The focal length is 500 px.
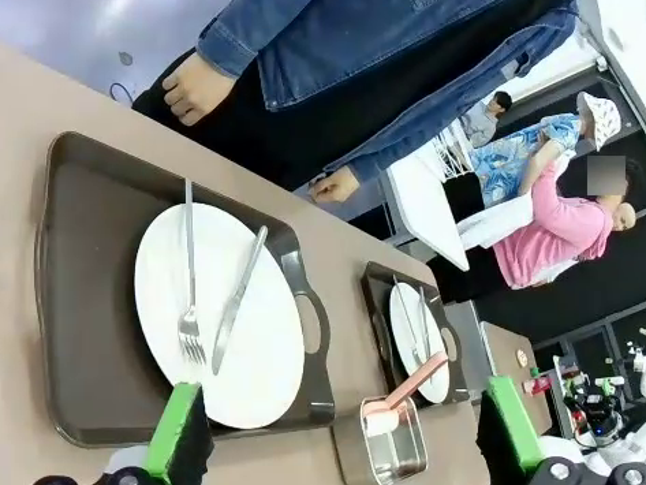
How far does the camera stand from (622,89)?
3849mm

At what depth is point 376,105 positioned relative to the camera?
727 mm

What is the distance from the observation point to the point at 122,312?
430 mm

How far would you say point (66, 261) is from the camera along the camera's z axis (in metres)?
0.397

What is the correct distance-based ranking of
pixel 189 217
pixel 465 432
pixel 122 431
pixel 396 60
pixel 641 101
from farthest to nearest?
pixel 641 101 → pixel 465 432 → pixel 396 60 → pixel 189 217 → pixel 122 431

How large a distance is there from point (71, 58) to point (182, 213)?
1.454m

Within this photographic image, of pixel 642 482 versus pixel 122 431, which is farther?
pixel 122 431

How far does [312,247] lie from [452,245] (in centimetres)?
103.4

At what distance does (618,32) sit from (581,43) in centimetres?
40.2

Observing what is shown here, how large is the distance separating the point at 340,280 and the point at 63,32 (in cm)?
151.2

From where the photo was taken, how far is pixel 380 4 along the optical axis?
0.597 metres

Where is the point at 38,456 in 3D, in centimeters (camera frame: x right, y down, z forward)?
(-21.3, 15.8, 30.4)

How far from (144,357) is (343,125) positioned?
47.5 cm

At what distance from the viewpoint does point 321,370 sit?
64.2 centimetres

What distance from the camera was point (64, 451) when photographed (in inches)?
12.76

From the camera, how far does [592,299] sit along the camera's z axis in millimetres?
3941

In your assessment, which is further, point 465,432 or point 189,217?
point 465,432

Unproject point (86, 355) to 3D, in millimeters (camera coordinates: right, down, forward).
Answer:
(-200, 94, 380)

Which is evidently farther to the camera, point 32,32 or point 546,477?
point 32,32

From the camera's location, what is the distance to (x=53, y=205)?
0.404 meters

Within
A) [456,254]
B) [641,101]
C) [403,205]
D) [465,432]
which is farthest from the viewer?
[641,101]

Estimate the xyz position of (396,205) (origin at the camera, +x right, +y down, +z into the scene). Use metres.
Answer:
(0.220, -0.111, 1.473)

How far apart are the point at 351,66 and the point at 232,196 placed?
0.244 m
